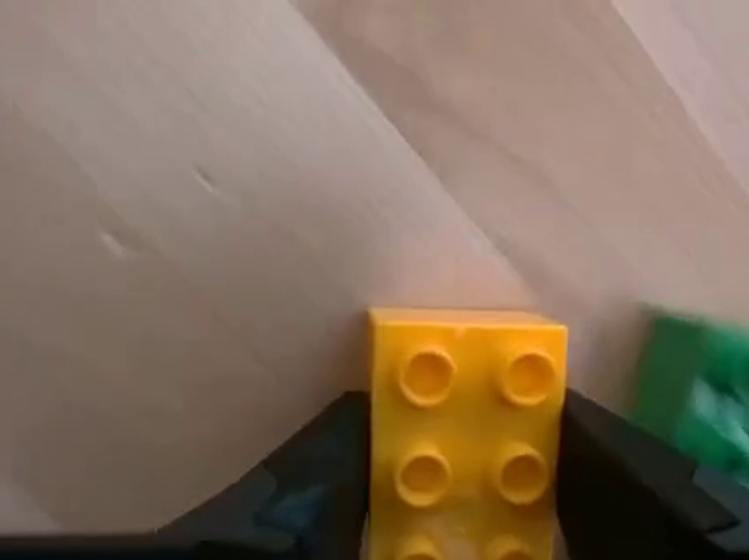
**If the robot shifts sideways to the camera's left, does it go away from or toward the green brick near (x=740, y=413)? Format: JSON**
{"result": "away from"}

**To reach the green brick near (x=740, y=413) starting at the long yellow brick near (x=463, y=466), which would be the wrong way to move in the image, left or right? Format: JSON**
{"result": "left"}

